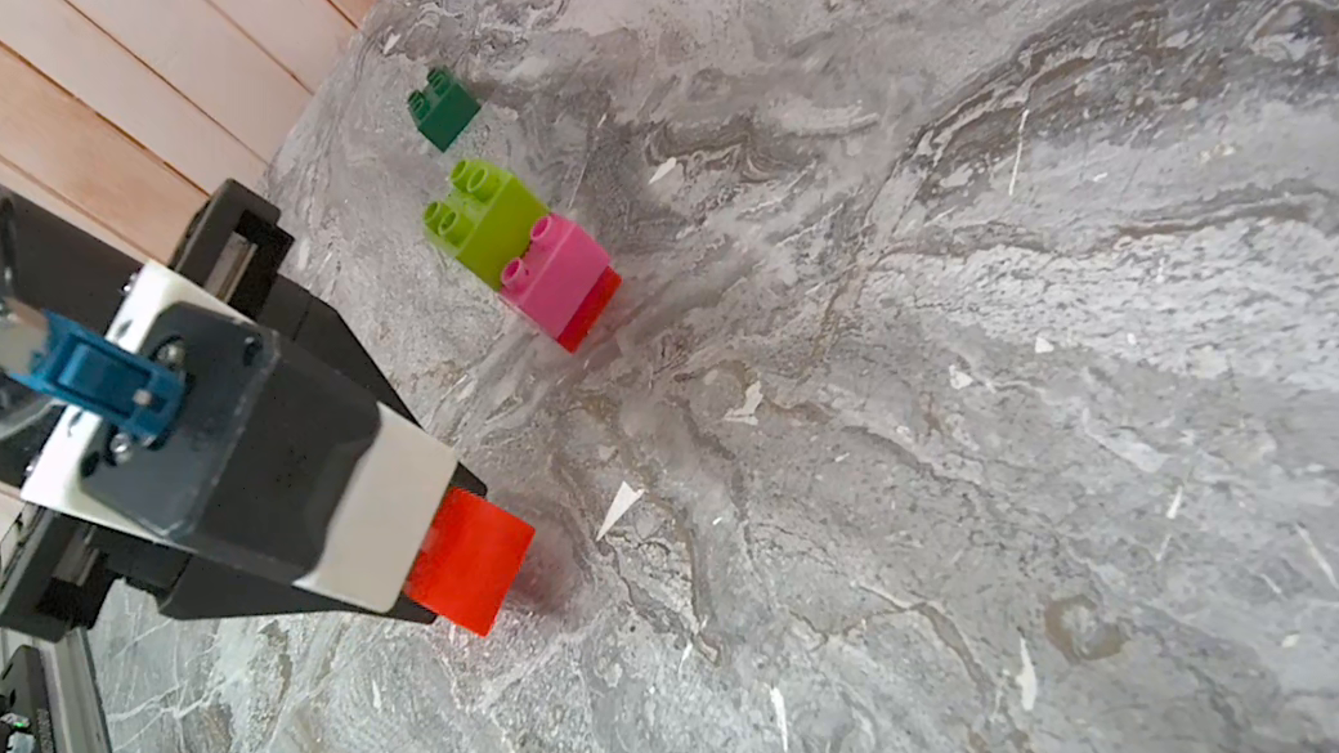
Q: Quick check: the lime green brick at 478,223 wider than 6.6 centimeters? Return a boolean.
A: False
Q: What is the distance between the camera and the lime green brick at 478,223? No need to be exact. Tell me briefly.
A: Roughly 29 centimeters.
